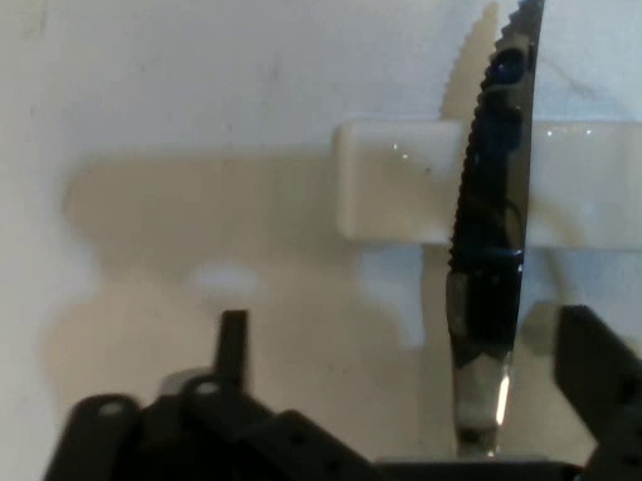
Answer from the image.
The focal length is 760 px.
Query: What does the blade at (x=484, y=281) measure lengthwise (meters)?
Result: 0.112 m
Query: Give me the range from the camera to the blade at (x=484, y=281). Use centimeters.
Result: 18.8 cm
